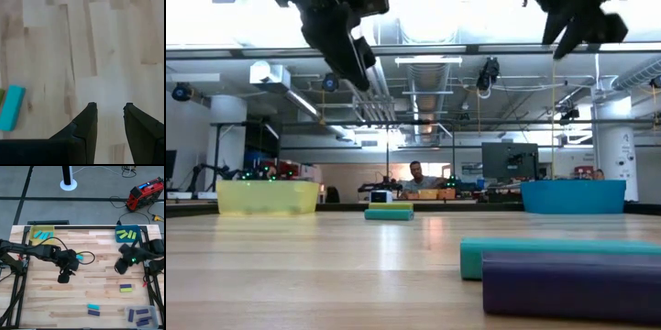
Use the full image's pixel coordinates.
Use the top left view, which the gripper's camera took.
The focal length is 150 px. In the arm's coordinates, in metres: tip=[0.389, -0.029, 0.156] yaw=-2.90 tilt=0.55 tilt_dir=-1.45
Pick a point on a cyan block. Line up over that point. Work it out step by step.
Cyan block: at (10, 108)
Going straight down, the gripper lands at: (97, 111)
Gap right in the picture ≈ -0.146 m
Gap up in the picture ≈ 0.006 m
Picture right, in the arm's axes = (cos(yaw), sin(yaw)) = (cos(-2.90), sin(-2.90)) = (-0.971, -0.239)
Picture up, in the arm's axes = (-sin(yaw), cos(yaw)) = (0.239, -0.971)
Move = gap right × picture right + gap up × picture up = -0.146 × (-0.971, -0.239) + 0.006 × (0.239, -0.971) = (0.143, 0.029) m
Goal = tip + move = (0.389, -0.029) + (0.143, 0.029) = (0.532, 0.000) m
Distance to move = √(0.143² + 0.029²) = 0.146 m
Lined up before moving (within 0.02 m)? 0.146 ≥ 0.02, so no
